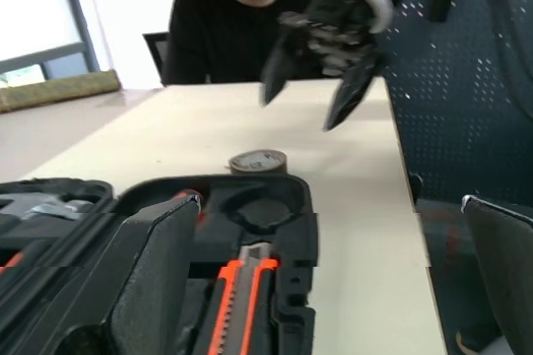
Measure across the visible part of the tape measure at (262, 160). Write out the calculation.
Physical size ~ 5.2 cm
Opposite edges: (228, 162), (286, 160)
Apparent size = sqrt((286 - 228)**2 + (162 - 160)**2) = 58 px
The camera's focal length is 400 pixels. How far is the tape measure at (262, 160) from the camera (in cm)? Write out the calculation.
Distance from the camera = focal length * physical size / apparent size = 400 * 5.2 / 58 = 35.9 cm
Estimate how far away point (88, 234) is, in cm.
24.2
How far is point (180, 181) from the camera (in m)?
0.298
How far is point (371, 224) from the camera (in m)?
0.283
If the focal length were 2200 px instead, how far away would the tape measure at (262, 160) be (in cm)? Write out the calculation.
Distance from the camera = focal length * physical size / apparent size = 2200 * 5.2 / 58 = 197.2 cm
